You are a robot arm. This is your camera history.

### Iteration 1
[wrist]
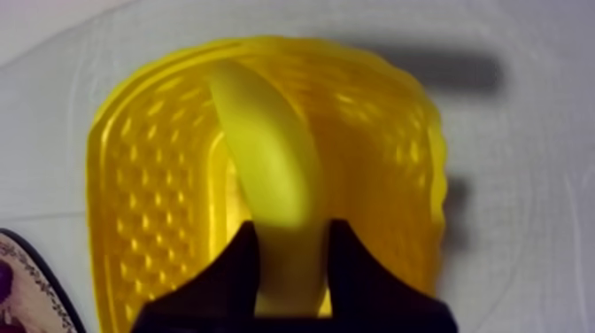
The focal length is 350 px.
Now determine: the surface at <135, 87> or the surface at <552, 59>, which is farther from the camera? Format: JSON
{"estimate": "surface at <552, 59>"}
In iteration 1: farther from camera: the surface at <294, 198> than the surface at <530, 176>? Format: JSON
{"estimate": false}
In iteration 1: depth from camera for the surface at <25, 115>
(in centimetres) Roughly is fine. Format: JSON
{"estimate_cm": 30}

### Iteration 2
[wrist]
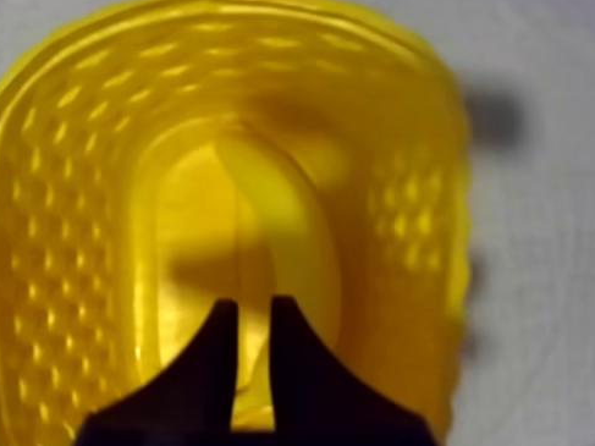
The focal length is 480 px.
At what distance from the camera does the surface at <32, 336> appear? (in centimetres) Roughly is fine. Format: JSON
{"estimate_cm": 18}
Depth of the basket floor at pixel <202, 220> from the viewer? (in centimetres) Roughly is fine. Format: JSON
{"estimate_cm": 24}
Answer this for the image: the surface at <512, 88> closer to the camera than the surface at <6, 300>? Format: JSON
{"estimate": false}
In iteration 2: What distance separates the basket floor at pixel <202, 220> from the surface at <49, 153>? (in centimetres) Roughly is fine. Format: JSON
{"estimate_cm": 9}
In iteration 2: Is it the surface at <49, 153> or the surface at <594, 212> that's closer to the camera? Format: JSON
{"estimate": "surface at <49, 153>"}
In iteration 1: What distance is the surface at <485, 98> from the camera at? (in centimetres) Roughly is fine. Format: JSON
{"estimate_cm": 23}
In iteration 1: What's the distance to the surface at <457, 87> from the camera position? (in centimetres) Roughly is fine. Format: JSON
{"estimate_cm": 23}
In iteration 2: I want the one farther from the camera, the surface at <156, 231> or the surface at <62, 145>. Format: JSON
{"estimate": "surface at <156, 231>"}
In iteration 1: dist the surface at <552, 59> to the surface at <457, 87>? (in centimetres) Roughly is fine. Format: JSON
{"estimate_cm": 9}
